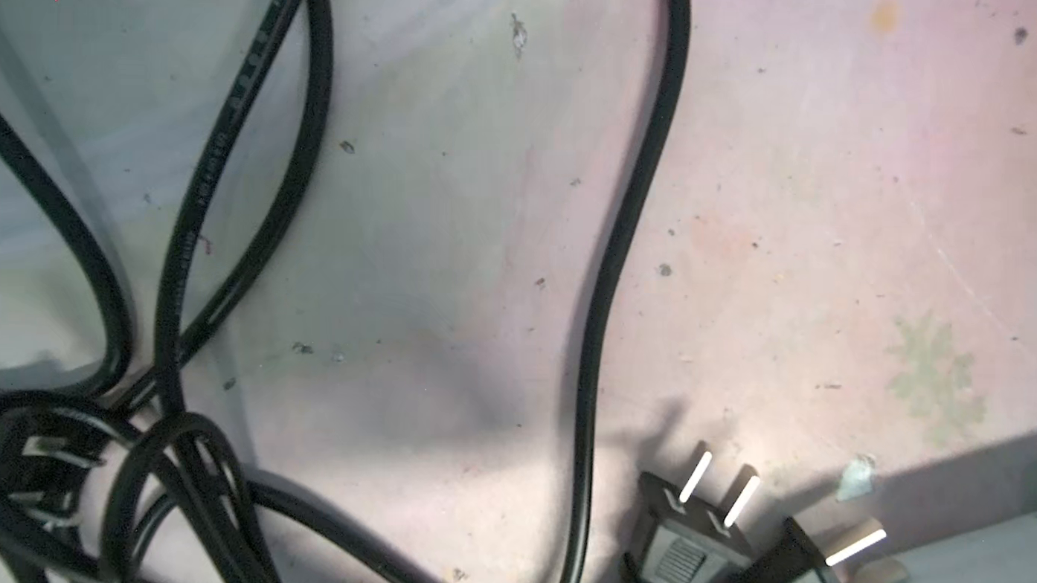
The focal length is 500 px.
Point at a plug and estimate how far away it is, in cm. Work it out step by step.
Location: (690, 549)
Edges: (635, 527), (750, 547)
Span in the image = √((750 - 635)² + (547 - 527)²) = 117 px
Actual span ≈ 3.0 cm
Depth = focal length × actual span / span in the image = 500 × 3.0 / 117 = 12.8 cm
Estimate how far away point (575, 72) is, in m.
0.115
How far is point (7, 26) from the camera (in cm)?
11.3
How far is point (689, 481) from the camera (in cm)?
12.9
